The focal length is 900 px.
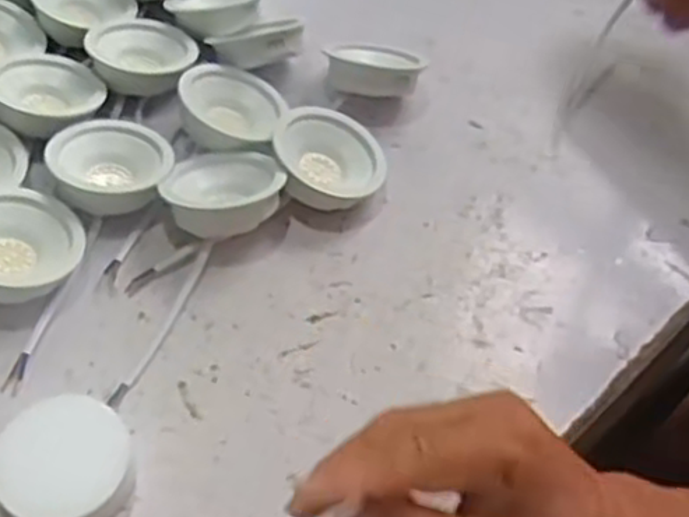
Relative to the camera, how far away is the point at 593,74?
641 millimetres

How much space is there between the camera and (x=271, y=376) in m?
0.47

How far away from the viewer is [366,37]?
650 mm

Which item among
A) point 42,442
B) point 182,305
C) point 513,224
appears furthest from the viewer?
point 513,224

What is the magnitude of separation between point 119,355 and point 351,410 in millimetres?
123

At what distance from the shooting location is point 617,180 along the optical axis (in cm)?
58.2

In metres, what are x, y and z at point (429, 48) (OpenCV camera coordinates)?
(0.063, -0.155, 0.647)

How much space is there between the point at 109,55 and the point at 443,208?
242mm

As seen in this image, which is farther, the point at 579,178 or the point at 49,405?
the point at 579,178

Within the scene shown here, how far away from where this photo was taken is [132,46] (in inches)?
23.28

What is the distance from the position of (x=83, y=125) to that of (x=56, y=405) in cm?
18.6

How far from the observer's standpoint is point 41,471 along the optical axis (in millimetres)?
404

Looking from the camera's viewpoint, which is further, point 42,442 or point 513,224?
point 513,224

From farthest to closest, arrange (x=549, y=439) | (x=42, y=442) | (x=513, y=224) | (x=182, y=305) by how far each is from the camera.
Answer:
(x=513, y=224)
(x=182, y=305)
(x=42, y=442)
(x=549, y=439)

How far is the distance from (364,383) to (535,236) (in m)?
0.15

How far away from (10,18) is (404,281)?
32.7 centimetres

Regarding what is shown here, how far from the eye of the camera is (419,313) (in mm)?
504

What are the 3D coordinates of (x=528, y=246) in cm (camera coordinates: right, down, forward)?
(11.0, -0.8, 53.8)

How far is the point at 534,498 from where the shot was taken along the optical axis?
331mm

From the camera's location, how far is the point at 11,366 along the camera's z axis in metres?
0.46

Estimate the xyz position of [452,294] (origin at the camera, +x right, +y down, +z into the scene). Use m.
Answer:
(0.061, 0.019, 0.514)

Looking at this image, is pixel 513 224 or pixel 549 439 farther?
pixel 513 224

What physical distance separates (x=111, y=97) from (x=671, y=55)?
411 mm
